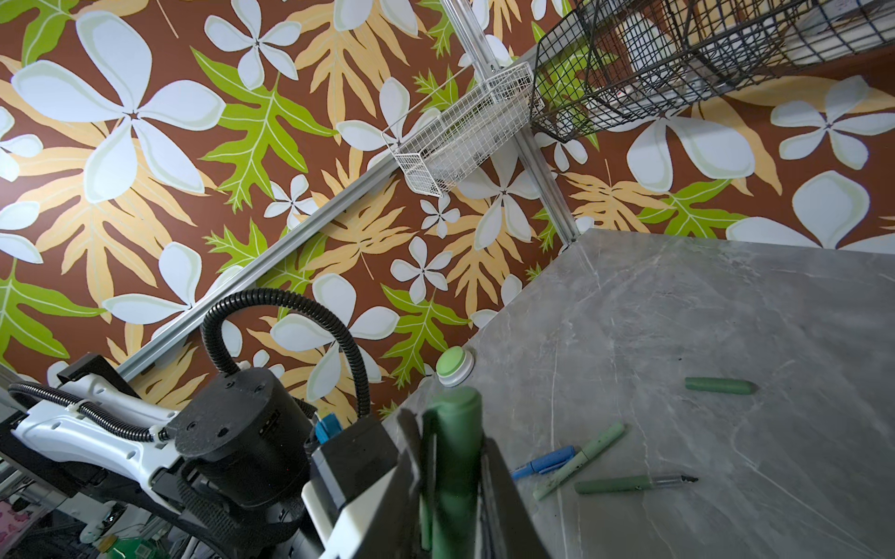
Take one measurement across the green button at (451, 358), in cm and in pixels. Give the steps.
Real span ~ 7.3 cm
Endpoints: (437, 373), (462, 348)
Apparent span = sqrt((462 - 437)**2 + (373 - 348)**2) = 35 px
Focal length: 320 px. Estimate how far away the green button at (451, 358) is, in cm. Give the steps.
Distance = focal length * real span / apparent span = 320 * 7.3 / 35 = 66.7 cm
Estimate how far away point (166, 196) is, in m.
0.553
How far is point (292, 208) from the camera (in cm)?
62.5
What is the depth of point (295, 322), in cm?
66.5
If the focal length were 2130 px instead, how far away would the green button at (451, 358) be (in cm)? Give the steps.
Distance = focal length * real span / apparent span = 2130 * 7.3 / 35 = 444.3 cm
